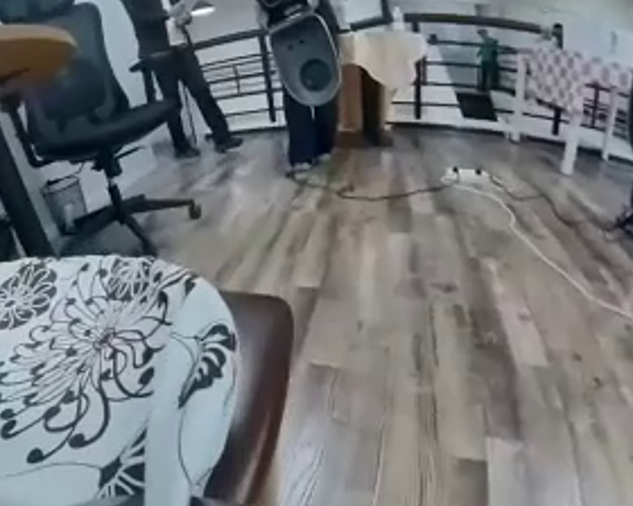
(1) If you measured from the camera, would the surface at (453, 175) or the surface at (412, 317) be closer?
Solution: surface at (412, 317)
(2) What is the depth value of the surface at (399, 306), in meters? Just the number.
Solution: 0.94
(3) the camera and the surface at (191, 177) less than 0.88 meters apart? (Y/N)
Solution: N
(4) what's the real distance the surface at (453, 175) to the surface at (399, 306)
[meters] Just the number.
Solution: 1.20
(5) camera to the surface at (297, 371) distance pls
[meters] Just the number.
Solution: 0.72
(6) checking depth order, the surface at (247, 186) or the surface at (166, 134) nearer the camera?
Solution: surface at (247, 186)
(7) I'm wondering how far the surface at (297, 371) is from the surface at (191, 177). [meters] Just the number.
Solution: 1.79
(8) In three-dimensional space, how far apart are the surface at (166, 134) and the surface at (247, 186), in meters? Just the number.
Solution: 1.55
